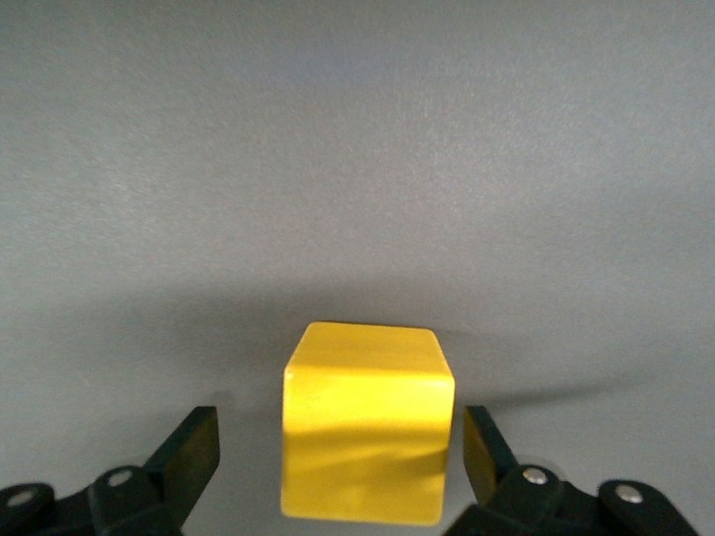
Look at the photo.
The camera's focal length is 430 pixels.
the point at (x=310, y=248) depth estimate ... 17 centimeters
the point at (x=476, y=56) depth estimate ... 16 centimeters
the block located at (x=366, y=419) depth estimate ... 12 centimeters
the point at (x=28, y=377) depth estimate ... 18 centimeters
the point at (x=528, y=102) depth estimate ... 16 centimeters
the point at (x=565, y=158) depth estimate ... 16 centimeters
